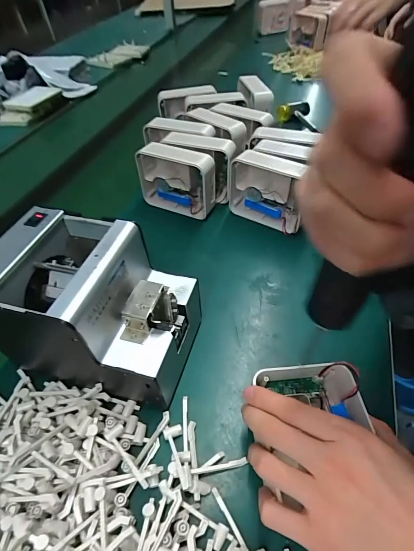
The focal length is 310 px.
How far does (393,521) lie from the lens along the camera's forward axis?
0.568 feet

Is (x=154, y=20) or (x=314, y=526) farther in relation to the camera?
(x=154, y=20)

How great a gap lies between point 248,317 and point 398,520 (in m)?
0.259

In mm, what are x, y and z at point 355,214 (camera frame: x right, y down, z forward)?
(67, -27, 143)

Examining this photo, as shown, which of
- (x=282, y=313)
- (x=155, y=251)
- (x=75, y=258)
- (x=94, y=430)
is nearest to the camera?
(x=94, y=430)

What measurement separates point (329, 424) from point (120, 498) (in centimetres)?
18.8

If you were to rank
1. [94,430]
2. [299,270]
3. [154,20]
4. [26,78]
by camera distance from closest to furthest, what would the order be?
[94,430] < [299,270] < [26,78] < [154,20]

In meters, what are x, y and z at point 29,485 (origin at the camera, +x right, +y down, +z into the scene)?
(-0.156, 0.185, 0.263)

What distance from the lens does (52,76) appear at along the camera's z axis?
1.002m

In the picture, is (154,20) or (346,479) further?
(154,20)

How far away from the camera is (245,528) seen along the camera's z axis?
25.1 centimetres

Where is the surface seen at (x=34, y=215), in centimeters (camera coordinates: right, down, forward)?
(-17.1, -5.8, 32.1)

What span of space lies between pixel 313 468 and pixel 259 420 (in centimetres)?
5.2

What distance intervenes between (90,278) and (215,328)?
0.600 ft

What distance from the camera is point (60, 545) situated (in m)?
0.223

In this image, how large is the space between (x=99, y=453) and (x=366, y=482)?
0.227 metres

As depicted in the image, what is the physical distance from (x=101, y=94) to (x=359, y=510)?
1.188 m

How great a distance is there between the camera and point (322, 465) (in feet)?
0.681

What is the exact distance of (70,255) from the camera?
1.141 feet

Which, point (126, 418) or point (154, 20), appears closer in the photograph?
point (126, 418)

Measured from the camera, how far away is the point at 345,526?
185 millimetres

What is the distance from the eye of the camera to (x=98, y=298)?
0.268 m

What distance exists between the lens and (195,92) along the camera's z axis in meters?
0.665
